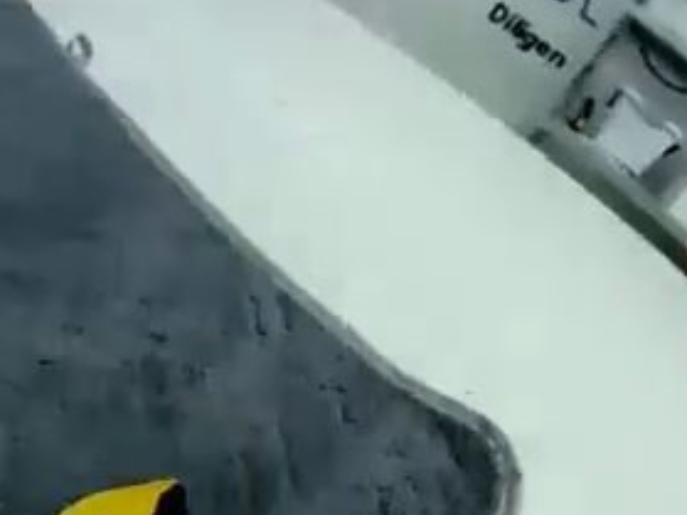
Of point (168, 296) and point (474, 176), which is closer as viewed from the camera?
point (168, 296)

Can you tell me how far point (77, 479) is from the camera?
12.1 centimetres

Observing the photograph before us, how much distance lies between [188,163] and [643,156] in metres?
2.017

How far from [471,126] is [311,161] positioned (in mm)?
413

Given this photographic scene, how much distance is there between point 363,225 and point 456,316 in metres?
0.083

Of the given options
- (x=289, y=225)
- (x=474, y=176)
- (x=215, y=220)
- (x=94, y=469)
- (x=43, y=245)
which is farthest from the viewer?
(x=474, y=176)

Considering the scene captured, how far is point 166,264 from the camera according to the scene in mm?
207

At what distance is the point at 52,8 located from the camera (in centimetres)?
34.9

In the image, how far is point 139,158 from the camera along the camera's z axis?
25.2 cm

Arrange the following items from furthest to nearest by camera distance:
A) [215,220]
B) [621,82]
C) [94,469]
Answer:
[621,82] → [215,220] → [94,469]

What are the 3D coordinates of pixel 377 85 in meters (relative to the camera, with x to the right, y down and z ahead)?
(0.037, -0.213, 0.621)

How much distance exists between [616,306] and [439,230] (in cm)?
21.7

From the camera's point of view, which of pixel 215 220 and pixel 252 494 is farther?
pixel 215 220

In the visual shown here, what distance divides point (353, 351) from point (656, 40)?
2.483 meters

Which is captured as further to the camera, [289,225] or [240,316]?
[289,225]

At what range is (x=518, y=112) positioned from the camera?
7.854ft

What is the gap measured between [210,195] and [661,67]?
2459mm

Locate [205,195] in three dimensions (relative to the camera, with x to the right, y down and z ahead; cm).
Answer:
(-7.2, -3.1, 26.3)

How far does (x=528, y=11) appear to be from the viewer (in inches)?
87.97

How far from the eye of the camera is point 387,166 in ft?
1.421

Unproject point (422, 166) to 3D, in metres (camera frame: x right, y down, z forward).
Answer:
(0.071, -0.084, 0.470)

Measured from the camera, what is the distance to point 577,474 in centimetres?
23.2

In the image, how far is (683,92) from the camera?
1976 millimetres
